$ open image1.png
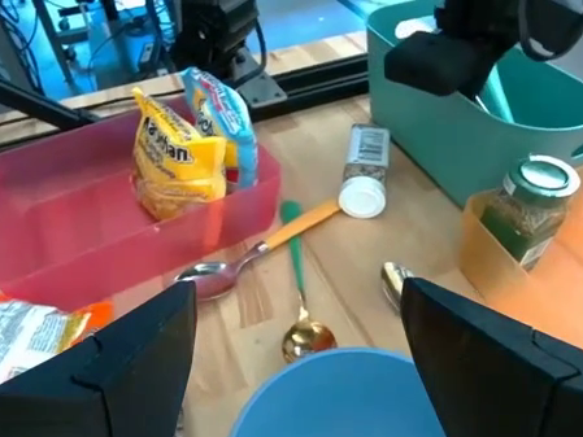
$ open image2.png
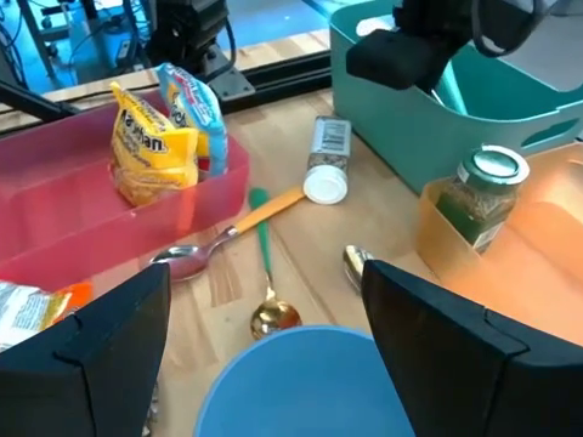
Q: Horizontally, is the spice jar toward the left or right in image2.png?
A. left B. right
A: B.
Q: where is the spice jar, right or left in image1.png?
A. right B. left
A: A.
